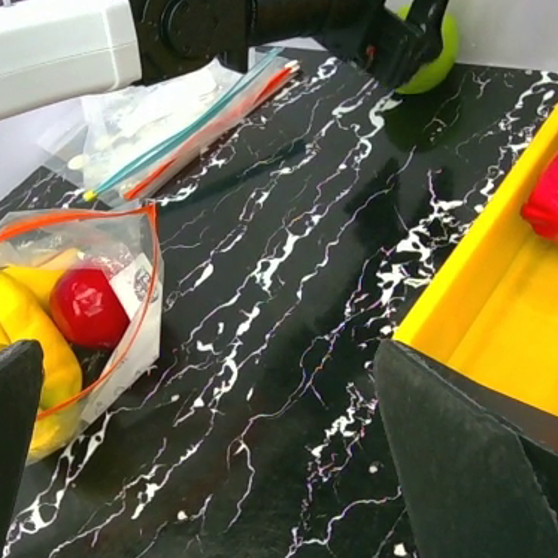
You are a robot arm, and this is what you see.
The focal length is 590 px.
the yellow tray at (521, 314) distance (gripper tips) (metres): 0.31
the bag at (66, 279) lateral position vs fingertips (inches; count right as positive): -5
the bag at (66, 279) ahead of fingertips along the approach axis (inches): 9
